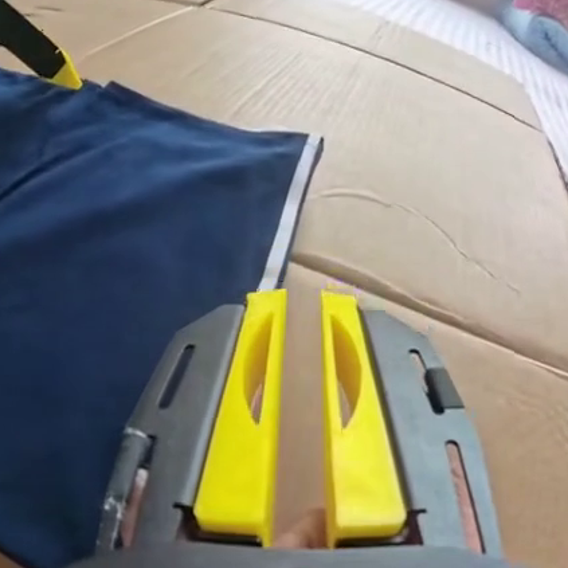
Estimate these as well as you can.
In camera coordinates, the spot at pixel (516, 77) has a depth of 107.5 centimeters.
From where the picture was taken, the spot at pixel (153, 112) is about 42.6 centimeters away.
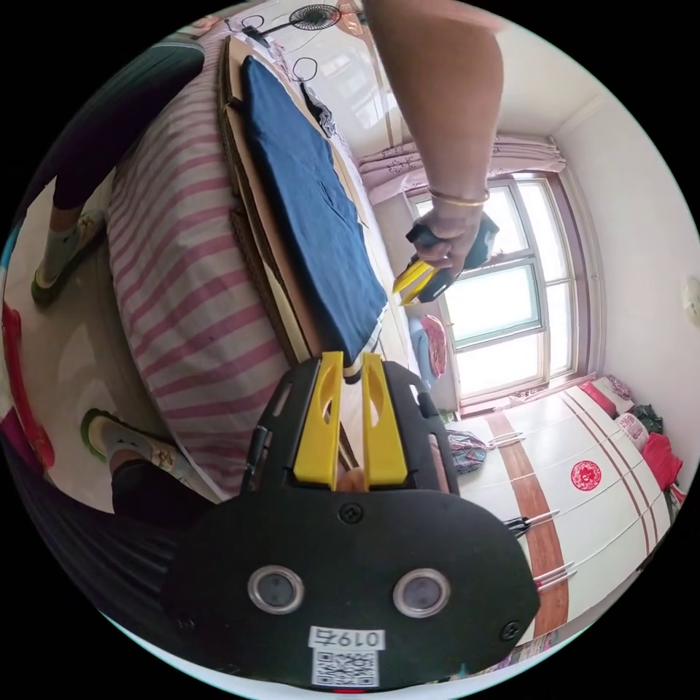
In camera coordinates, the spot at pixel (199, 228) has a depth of 20.0 centimeters.
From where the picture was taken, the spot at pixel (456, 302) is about 317.3 centimeters away.
